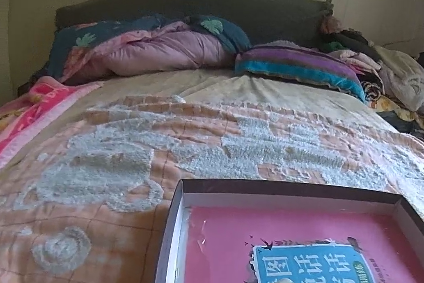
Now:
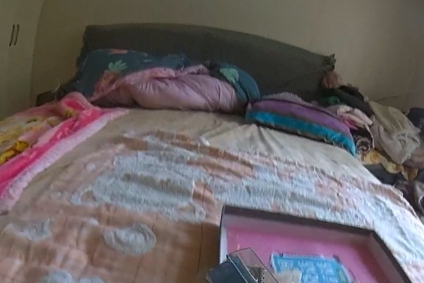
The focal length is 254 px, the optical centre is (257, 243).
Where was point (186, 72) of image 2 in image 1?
[163, 31]
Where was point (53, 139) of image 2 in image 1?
[13, 133]
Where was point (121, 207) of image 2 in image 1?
[60, 204]
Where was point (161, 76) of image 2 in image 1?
[135, 40]
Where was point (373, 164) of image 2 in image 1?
[385, 111]
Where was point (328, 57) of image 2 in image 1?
[324, 2]
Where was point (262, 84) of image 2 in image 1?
[252, 34]
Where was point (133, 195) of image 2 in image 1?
[78, 183]
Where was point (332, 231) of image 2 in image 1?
[345, 199]
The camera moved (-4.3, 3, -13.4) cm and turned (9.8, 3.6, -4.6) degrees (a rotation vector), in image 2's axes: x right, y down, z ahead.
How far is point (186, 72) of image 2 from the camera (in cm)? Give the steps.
Match in image 1: (163, 31)
Lens distortion: too large to triangulate
Depth ≈ 107.1 cm
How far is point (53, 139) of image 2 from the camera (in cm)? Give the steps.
Match in image 1: (13, 133)
Lens distortion: too large to triangulate
Depth ≈ 51.9 cm
